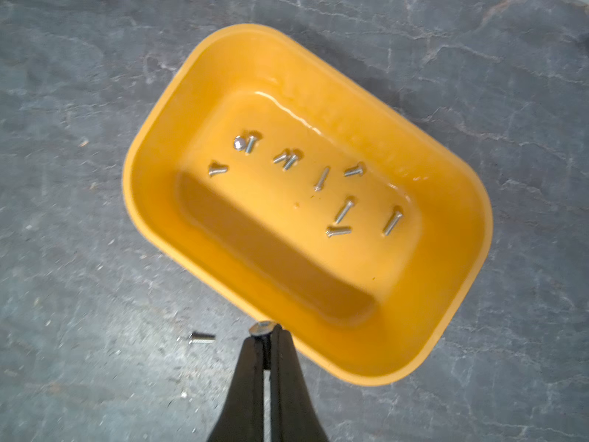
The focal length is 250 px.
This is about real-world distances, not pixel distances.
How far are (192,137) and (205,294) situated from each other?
138mm

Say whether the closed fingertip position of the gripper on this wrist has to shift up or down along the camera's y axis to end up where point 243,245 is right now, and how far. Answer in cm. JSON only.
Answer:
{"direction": "up", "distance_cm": 2.7}

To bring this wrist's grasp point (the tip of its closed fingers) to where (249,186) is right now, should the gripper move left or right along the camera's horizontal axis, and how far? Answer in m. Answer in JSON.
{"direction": "left", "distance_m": 0.033}

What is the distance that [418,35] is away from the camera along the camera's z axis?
0.258m

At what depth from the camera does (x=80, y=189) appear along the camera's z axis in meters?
0.213

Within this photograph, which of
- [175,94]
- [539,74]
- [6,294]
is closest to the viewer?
[175,94]

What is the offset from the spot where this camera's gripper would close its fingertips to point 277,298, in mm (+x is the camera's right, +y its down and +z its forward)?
(-6, 17, 128)

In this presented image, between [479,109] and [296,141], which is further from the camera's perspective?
[479,109]

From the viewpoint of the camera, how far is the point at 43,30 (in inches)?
8.22

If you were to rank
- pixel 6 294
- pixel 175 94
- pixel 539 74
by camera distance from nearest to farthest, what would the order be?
pixel 175 94 < pixel 6 294 < pixel 539 74

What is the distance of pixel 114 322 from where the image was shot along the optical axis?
8.52 inches

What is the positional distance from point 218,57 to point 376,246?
206mm

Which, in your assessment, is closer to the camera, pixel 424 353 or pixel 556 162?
pixel 424 353

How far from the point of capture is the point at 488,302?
0.872 feet

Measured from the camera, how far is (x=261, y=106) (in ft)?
0.762

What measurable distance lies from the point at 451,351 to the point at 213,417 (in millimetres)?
234

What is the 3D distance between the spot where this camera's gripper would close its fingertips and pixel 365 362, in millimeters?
127

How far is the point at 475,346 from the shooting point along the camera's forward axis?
26.4 centimetres

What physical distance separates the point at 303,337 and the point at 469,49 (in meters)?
0.304

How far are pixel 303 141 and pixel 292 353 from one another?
18.9 cm

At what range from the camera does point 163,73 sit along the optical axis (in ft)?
0.735

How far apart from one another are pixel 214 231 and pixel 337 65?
19.4cm

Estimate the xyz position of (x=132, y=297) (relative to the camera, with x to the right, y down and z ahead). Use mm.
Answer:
(-153, 67, 219)

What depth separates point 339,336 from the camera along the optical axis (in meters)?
0.228

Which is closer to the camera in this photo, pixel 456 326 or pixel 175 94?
pixel 175 94

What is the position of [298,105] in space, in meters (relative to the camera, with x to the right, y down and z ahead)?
(0.002, -0.101, 0.229)

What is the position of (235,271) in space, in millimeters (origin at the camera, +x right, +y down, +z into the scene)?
(-51, 39, 206)
